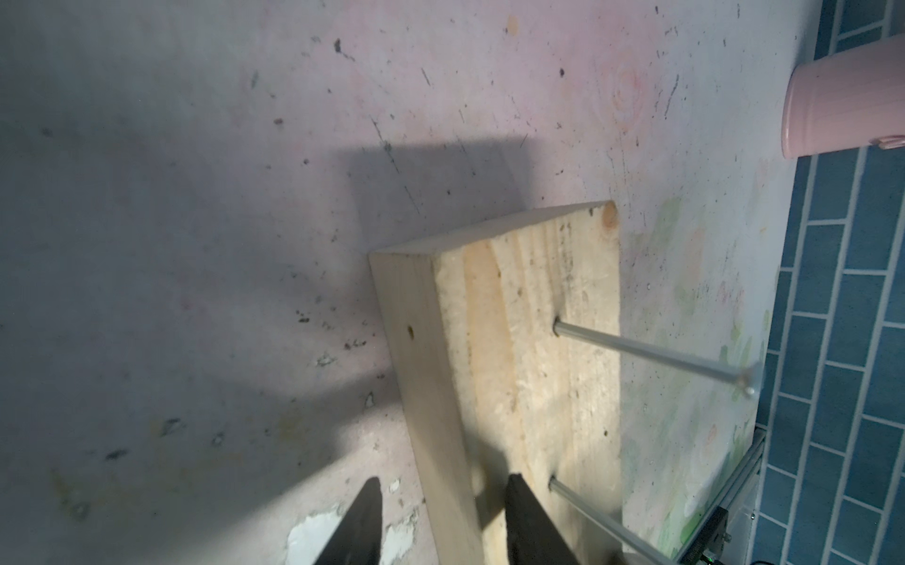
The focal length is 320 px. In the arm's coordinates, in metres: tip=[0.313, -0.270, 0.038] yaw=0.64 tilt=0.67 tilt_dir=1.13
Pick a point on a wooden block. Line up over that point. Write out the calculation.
Wooden block: pixel (510, 393)
Spot straight below the gripper: (442, 482)
Offset right in the picture ~ 0.016 m
Offset up in the picture ~ 0.026 m
Picture right, in the arm's axes = (cos(yaw), sin(yaw)) = (cos(0.64), sin(0.64)) = (0.802, 0.597)
Picture up, in the arm's axes = (-sin(yaw), cos(yaw)) = (-0.597, 0.802)
Move = offset right * picture right + offset up * picture up = 0.016 * (0.802, 0.597) + 0.026 * (-0.597, 0.802) = (-0.003, 0.030) m
Target = tip + move = (0.313, -0.270) + (-0.003, 0.030) = (0.310, -0.240) m
Length of the move = sqrt((-0.003)**2 + 0.030**2) = 0.030 m
Lined up before moving (within 0.02 m)? 0.030 >= 0.02, so no
